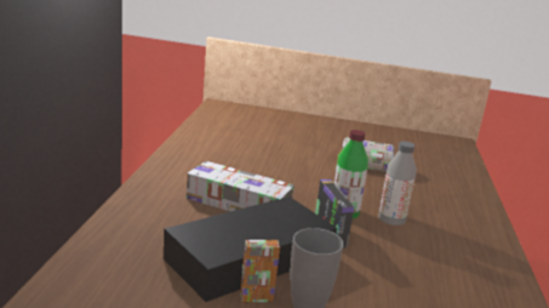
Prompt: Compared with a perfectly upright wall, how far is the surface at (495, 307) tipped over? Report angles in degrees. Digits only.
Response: 90

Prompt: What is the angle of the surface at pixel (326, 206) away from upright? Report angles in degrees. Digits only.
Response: 0

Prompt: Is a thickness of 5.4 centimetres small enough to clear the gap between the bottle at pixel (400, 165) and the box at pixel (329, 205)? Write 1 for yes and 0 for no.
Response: 1

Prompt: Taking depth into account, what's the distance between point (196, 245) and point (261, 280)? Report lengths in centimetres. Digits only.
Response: 11.6

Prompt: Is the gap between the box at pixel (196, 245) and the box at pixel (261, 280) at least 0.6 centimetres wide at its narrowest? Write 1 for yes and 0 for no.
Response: 1

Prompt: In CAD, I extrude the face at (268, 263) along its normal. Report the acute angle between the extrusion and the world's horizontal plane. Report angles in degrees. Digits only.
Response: 0

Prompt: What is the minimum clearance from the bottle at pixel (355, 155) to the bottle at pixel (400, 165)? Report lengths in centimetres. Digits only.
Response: 4.0

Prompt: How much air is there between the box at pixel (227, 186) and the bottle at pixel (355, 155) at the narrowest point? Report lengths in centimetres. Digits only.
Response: 7.9

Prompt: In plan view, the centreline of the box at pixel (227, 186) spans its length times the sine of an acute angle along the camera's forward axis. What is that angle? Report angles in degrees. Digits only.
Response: 23

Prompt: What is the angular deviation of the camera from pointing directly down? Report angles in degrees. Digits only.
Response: 68

